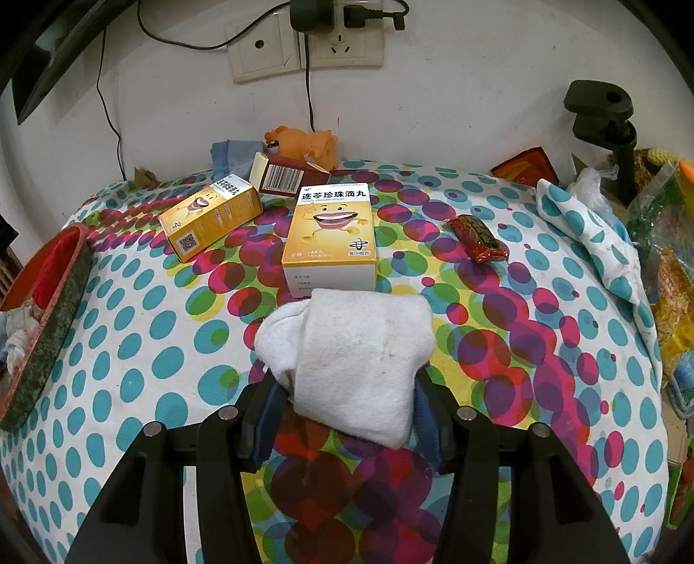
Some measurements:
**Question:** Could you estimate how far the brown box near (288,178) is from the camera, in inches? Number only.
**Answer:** 7.8

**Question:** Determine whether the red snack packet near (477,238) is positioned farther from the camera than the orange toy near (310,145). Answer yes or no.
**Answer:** no

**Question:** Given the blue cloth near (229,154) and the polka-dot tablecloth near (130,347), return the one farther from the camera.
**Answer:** blue cloth

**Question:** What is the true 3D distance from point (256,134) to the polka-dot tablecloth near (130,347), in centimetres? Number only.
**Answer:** 27.5

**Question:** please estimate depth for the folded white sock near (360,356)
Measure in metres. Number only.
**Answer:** 0.093

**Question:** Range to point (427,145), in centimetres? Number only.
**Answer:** 25.8

